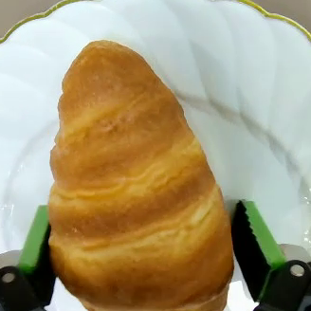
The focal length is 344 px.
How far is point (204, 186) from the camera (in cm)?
10.6
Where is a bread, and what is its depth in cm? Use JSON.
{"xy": [131, 175], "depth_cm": 10.0}
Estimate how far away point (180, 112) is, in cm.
11.1
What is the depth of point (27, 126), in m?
0.14
